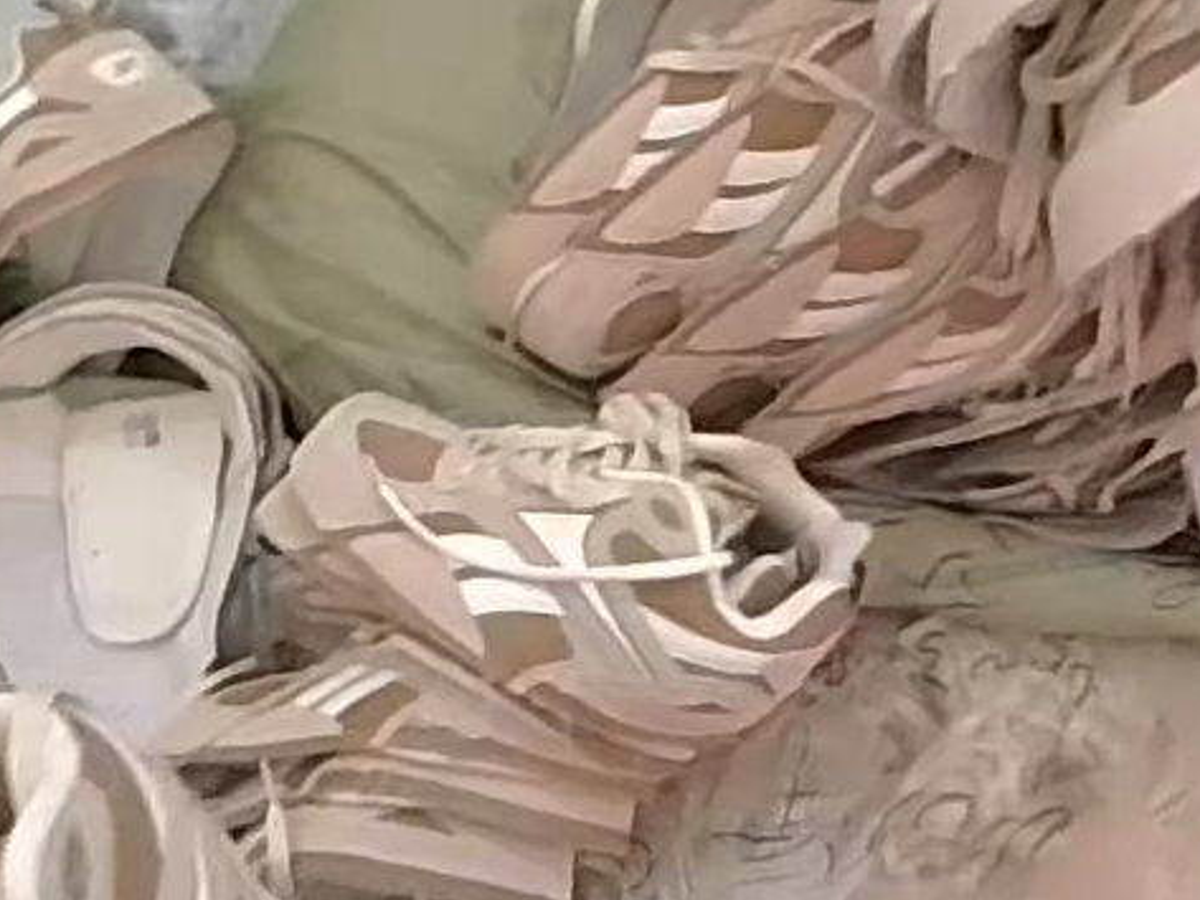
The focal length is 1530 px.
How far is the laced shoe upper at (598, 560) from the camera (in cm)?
62.8
